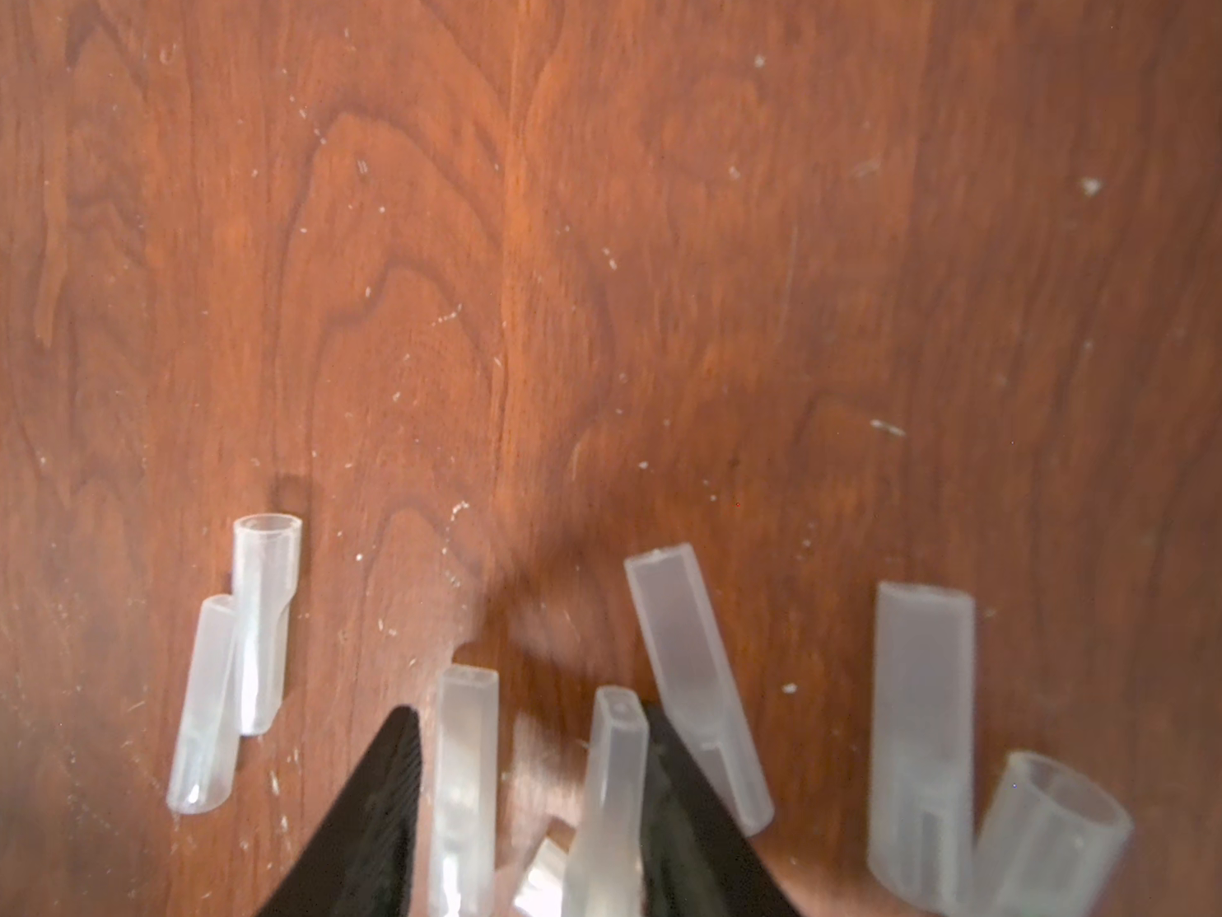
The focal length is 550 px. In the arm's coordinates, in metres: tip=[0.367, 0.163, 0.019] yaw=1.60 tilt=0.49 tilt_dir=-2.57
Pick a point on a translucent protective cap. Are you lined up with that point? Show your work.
Translucent protective cap: at (921, 756)
Going straight down, the gripper lands at: (546, 707)
Offset right in the image ≈ 0.060 m
Offset up in the image ≈ 0.004 m
Image right, in the arm's axes = (cos(yaw), sin(yaw)) = (cos(1.60), sin(1.60)) = (-0.029, 1.000)
Image up, in the arm's axes = (-sin(yaw), cos(yaw)) = (-1.000, -0.029)
Move = offset right × image right + offset up × image up = 0.060 × (-0.029, 1.000) + 0.004 × (-1.000, -0.029) = (-0.006, 0.060) m
Target = tip + move = (0.367, 0.163) + (-0.006, 0.060) = (0.361, 0.223) m
Length of the move = √((-0.006)² + 0.060²) = 0.060 m
Lined up (within 0.02 m)? 0.060 ≥ 0.02, so no
